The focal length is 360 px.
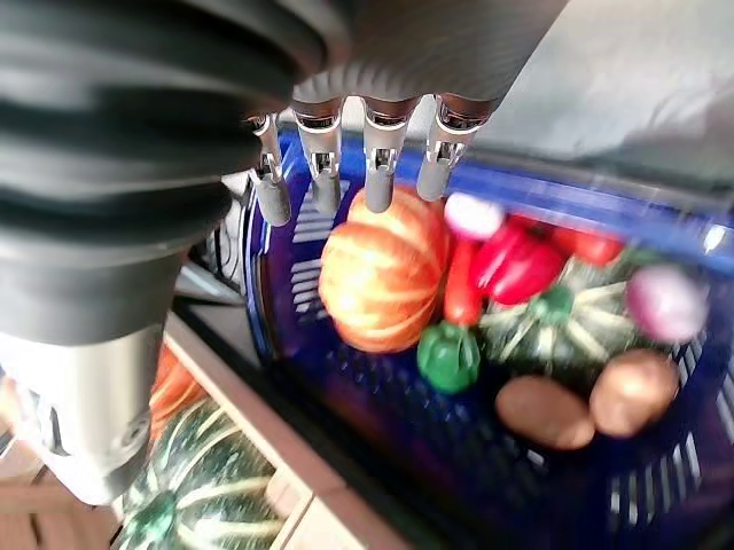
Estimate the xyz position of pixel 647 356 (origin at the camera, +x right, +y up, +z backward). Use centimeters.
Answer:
(29.6, -6.5, -36.1)

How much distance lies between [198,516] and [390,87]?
413 millimetres

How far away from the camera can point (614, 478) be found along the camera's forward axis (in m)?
0.349

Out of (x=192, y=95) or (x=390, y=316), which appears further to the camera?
(x=390, y=316)

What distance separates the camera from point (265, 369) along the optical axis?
1.483ft

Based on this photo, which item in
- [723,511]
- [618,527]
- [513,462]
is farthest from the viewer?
[513,462]

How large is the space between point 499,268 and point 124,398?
14.44 inches

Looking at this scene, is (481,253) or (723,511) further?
(481,253)

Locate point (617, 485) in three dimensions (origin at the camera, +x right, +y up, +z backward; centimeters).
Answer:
(25.3, -18.3, -34.1)

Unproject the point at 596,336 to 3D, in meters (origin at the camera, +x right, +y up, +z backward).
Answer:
(0.264, -0.048, -0.389)

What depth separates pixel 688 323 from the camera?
29.0 cm

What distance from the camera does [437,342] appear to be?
0.436 metres

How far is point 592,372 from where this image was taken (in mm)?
399

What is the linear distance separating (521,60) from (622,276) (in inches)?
14.25

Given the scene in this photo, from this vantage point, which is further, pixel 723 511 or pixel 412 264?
pixel 412 264

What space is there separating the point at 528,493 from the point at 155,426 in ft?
1.370

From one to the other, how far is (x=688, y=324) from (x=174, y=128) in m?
0.385

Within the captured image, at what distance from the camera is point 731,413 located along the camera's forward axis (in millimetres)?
268

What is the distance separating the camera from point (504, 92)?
9.9 cm

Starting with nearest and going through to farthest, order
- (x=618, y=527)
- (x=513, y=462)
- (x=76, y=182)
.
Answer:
(x=76, y=182), (x=618, y=527), (x=513, y=462)

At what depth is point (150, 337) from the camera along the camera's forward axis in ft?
0.232

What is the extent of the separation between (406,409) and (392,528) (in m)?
0.162

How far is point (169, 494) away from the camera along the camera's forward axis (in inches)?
15.11
